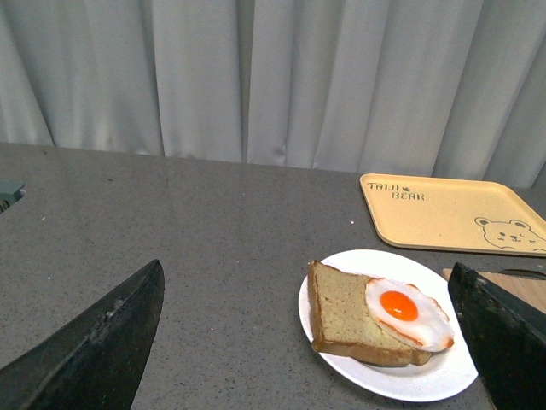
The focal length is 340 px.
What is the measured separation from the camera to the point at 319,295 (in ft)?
1.240

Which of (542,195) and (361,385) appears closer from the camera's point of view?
(361,385)

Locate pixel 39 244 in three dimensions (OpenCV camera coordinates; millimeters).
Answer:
(-337, 50, 487)

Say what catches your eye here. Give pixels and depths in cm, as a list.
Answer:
- plate (409, 384): 32.5 cm

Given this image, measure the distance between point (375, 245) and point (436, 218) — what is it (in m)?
0.161

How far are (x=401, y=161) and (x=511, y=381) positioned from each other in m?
0.679

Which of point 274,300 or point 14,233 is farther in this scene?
point 14,233

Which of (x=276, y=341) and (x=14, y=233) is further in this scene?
(x=14, y=233)

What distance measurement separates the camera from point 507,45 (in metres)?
0.579

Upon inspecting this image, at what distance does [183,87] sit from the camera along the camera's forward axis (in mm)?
658

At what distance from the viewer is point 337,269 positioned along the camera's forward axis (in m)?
0.421

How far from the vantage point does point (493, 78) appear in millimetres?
609

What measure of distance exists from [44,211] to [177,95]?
31.7cm

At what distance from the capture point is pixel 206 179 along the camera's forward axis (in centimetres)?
68.0

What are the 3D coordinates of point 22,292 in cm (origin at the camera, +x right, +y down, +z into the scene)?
(-30.6, 10.1, 41.2)

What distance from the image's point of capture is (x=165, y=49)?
0.620 metres

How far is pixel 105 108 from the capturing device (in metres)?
0.701

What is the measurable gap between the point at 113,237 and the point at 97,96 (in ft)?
1.168
